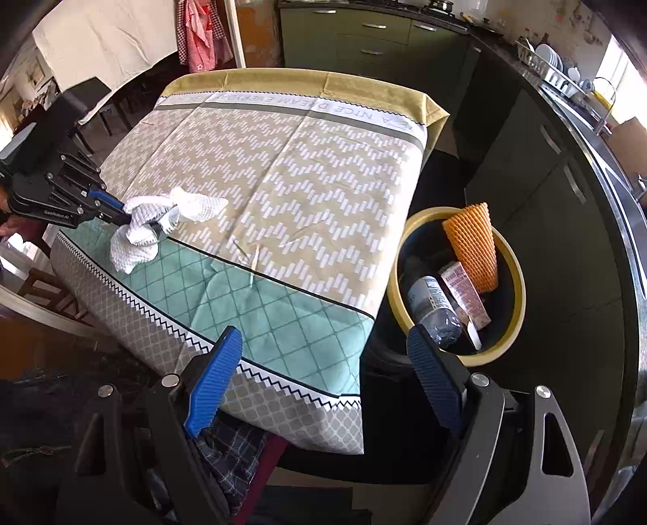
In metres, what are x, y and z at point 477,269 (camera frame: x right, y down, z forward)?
(0.239, 0.005, 0.328)

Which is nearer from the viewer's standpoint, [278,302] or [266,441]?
[278,302]

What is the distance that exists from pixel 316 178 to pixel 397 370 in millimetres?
529

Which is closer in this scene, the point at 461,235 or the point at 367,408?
the point at 461,235

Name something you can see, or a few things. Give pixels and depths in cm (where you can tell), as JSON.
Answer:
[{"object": "yellow-rimmed bin", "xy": [514, 263], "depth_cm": 30.3}, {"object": "counter", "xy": [607, 170]}, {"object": "zigzag-patterned cloth", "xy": [282, 161], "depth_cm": 31.1}, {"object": "teal band", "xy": [275, 299]}, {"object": "small box", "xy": [464, 294], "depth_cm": 32.9}, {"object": "orange foam net", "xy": [471, 246]}]

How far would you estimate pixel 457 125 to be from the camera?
4.103 feet

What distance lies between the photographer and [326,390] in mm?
202

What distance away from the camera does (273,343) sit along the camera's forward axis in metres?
0.221

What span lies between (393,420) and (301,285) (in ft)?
2.579

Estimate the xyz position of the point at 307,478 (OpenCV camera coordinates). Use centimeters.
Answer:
(-5.0, 79.5, 68.0)

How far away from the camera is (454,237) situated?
32.2 centimetres

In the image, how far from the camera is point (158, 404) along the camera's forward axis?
0.059 meters

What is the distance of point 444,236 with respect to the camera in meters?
0.367

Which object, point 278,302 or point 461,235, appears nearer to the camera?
point 278,302

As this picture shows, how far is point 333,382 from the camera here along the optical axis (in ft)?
0.676

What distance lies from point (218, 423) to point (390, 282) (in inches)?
12.91

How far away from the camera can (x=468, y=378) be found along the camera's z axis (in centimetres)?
7.1

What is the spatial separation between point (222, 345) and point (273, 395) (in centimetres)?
13.7
